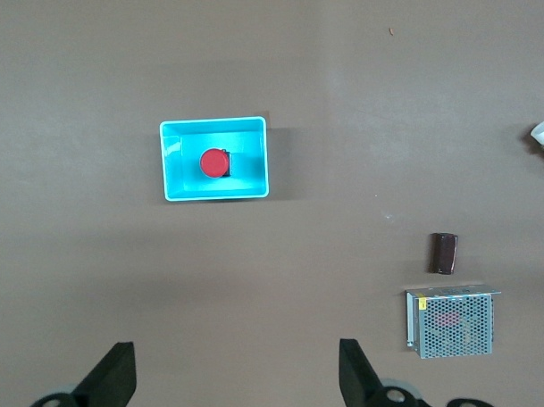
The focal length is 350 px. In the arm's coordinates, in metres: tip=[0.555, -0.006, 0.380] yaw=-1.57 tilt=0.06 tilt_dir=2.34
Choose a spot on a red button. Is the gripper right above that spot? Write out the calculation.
Red button: pixel (215, 162)
Going straight down, the gripper lands at: (266, 224)
Error right in the image ≈ -0.064 m
Error up in the image ≈ 0.096 m
Image right, in the arm's axes = (cos(yaw), sin(yaw)) = (cos(-1.57), sin(-1.57)) = (0.001, -1.000)
Image up, in the arm's axes = (-sin(yaw), cos(yaw)) = (1.000, 0.001)
Move = error right × image right + error up × image up = -0.064 × (0.001, -1.000) + 0.096 × (1.000, 0.001) = (0.096, 0.064) m
New position = tip + move = (0.555, -0.006) + (0.096, 0.064) = (0.651, 0.058) m
Distance to move = √(0.096² + 0.064²) = 0.115 m
Lined up (within 0.02 m)? 0.115 ≥ 0.02, so no
